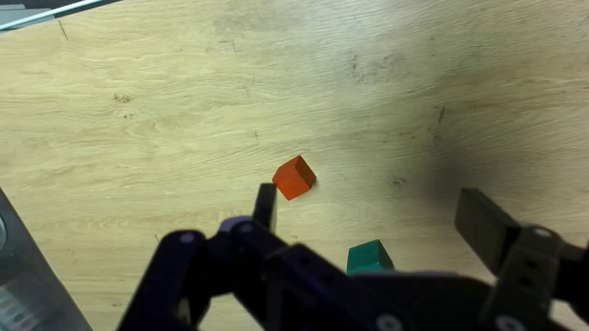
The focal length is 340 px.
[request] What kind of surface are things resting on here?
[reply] They are on a light wood-grain surface with some dark marks and scuffs.
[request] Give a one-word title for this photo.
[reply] Robotics
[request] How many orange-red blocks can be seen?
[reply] There is one orange-red block.
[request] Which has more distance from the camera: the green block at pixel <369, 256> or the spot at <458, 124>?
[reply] green block at pixel <369, 256>
